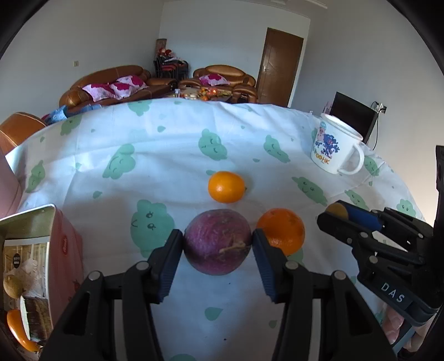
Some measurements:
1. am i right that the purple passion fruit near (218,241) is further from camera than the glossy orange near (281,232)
No.
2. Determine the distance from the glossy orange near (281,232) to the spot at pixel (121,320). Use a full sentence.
The vector from the glossy orange near (281,232) to the spot at pixel (121,320) has a length of 15.0 cm.
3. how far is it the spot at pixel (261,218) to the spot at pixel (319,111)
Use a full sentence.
distance from the spot at pixel (261,218) to the spot at pixel (319,111) is roughly 310.1 cm
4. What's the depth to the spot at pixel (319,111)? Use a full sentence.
From where the picture was taken, the spot at pixel (319,111) is about 231.6 cm away.
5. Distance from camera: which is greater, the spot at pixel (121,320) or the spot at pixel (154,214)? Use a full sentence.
In this photo, of the spot at pixel (121,320) and the spot at pixel (154,214), the more distant one is the spot at pixel (154,214).
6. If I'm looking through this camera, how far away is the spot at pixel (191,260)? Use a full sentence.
The z-distance from the camera to the spot at pixel (191,260) is 10.4 cm.
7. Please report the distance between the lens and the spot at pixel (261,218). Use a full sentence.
Looking through the camera, the spot at pixel (261,218) is about 15.0 cm away.
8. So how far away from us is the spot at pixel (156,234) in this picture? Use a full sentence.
Measured from the camera, the spot at pixel (156,234) is 14.7 cm away.
